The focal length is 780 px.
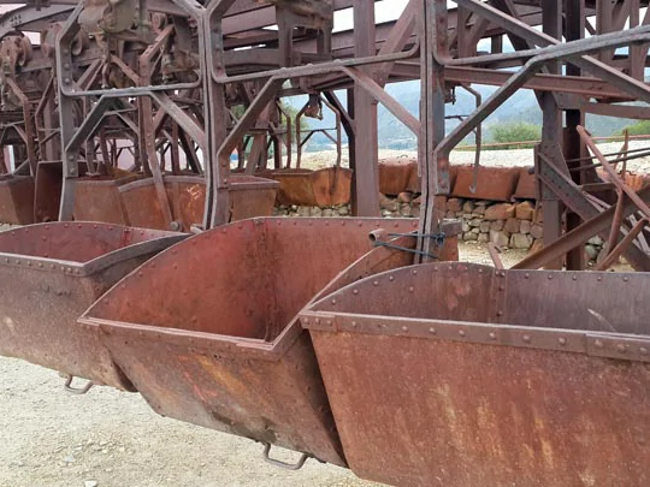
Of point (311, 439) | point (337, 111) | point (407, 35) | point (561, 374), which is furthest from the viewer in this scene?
point (337, 111)

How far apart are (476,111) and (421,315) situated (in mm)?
838

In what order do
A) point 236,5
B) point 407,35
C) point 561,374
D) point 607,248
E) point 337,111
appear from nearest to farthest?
1. point 561,374
2. point 607,248
3. point 407,35
4. point 236,5
5. point 337,111

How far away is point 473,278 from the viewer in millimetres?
2982

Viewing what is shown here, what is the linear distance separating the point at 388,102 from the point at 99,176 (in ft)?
19.2

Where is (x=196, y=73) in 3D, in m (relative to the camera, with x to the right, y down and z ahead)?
(-1.12, -1.48, 6.84)

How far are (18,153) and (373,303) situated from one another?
16349mm

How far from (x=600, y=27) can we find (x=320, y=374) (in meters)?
4.26

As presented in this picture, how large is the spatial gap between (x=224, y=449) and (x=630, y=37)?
134 inches

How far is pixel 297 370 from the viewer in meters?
2.48

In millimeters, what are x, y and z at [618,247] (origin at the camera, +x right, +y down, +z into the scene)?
(1742, 22, 4604)

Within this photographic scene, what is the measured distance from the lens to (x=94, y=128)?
4.49 m

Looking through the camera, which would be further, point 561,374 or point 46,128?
point 46,128

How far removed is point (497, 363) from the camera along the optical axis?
1969 mm

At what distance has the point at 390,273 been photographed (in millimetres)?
2672

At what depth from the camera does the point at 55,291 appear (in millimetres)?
3468

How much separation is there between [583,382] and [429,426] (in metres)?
0.51

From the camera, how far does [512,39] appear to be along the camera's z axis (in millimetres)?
5589

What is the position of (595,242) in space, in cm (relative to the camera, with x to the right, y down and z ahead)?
(397, -2, 1139)

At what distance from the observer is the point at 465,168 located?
12.7m

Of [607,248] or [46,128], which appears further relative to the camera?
[46,128]

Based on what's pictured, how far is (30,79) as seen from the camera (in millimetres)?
11392

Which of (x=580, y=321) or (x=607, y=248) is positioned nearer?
(x=580, y=321)
